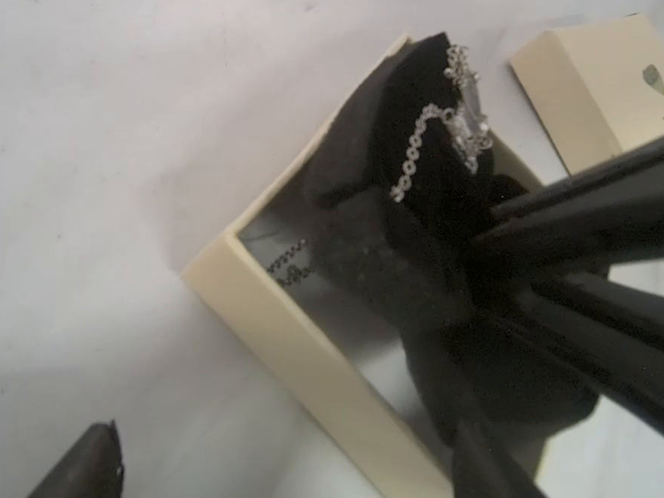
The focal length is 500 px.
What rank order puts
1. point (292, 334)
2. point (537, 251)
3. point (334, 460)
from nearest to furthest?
point (537, 251) < point (292, 334) < point (334, 460)

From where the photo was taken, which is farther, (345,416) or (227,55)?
(227,55)

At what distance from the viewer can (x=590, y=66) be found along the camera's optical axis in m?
0.205

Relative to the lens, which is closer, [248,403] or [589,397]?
[589,397]

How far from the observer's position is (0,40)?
116mm

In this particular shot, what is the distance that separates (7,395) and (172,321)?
3.5cm

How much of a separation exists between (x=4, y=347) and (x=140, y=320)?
0.028 metres

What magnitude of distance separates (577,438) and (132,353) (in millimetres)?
139

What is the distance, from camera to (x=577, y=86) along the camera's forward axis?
202mm

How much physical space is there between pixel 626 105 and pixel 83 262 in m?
0.205

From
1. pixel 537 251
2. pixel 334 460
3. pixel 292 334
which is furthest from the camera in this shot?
pixel 334 460

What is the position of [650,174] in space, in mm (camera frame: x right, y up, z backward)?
(46, 11, -78)

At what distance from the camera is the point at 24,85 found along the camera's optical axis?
11.7 cm

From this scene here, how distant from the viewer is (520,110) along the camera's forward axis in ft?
0.701

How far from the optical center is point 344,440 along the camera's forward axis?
0.424 feet

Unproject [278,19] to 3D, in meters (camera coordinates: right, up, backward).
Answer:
(-0.019, 0.073, -0.163)

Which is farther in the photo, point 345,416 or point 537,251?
point 345,416

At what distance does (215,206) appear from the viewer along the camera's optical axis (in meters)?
0.134

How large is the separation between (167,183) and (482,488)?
0.093 m

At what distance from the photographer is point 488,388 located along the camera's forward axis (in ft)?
0.326

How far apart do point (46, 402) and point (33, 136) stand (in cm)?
5.7

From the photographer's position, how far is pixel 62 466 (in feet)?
0.275

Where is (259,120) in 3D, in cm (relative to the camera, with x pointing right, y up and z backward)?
(-2.2, 3.7, -14.8)
